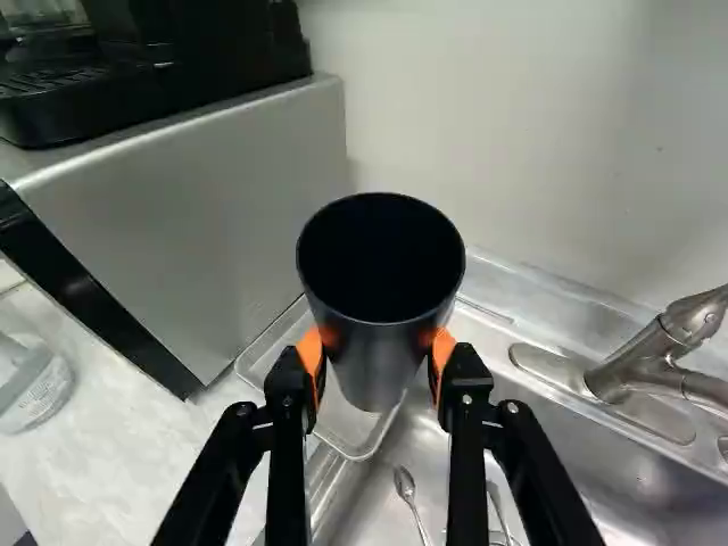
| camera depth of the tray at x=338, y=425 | 35.9 centimetres |
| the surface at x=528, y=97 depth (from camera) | 32.8 centimetres |
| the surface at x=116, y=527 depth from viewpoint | 28.4 centimetres |
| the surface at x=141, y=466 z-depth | 32.4 centimetres |
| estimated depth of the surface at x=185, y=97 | 24.0 centimetres |
